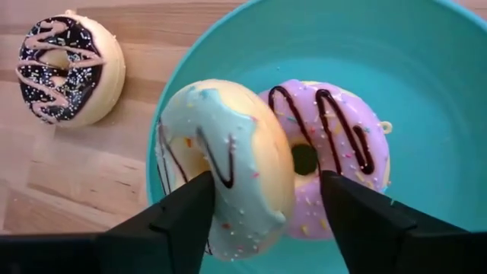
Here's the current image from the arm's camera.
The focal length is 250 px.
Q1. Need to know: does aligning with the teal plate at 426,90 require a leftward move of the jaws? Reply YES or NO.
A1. NO

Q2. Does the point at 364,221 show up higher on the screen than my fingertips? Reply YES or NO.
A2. NO.

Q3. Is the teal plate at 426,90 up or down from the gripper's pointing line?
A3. It's up.

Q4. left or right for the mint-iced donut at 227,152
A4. The answer is left.

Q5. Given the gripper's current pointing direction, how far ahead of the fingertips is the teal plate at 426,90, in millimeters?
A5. Looks like 34 mm.

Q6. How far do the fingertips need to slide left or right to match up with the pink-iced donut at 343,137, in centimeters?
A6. Looks like 3.1 cm right.

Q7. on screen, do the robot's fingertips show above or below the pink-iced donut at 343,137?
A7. In the photo, the robot's fingertips are below the pink-iced donut at 343,137.

